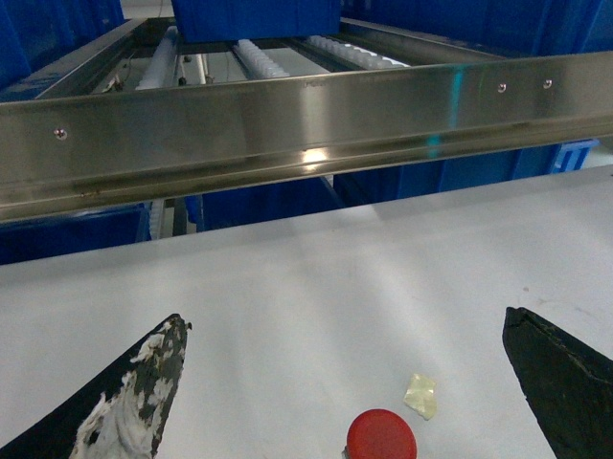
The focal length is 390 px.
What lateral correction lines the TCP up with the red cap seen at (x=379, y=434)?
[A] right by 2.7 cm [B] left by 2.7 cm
[A] right by 2.7 cm
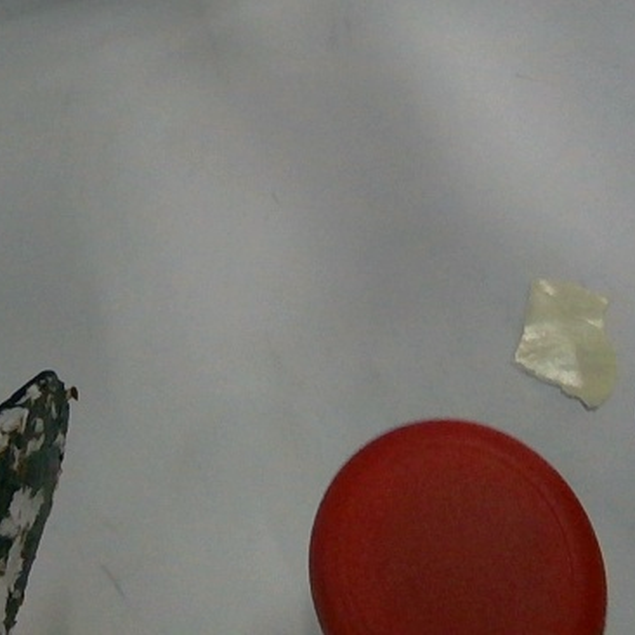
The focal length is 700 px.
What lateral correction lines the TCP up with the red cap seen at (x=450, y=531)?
Right by 1.1 cm
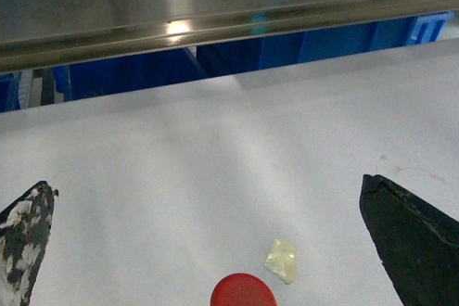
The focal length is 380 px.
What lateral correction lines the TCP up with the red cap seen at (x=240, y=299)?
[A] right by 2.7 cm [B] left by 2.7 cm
[A] right by 2.7 cm
